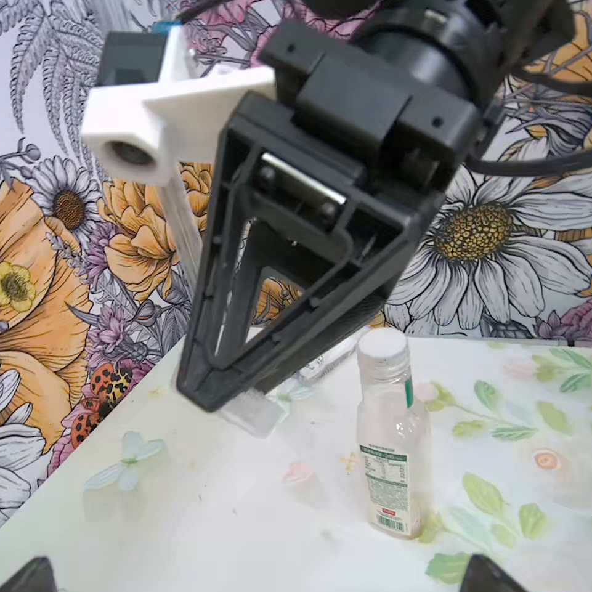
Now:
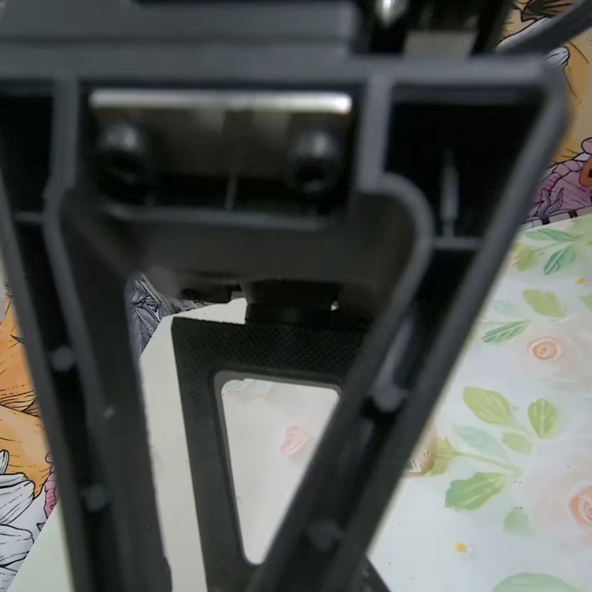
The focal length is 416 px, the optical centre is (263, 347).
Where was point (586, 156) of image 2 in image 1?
out of view
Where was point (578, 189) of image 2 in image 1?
out of view
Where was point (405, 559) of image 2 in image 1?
out of view
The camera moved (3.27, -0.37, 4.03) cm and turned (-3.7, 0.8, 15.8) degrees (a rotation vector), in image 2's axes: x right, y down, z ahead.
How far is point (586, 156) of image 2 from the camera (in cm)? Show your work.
Same point in image 1: out of view, so can't triangulate
Depth ≈ 53.1 cm
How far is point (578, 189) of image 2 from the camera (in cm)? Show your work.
Same point in image 1: out of view, so can't triangulate
Depth ≈ 56.0 cm
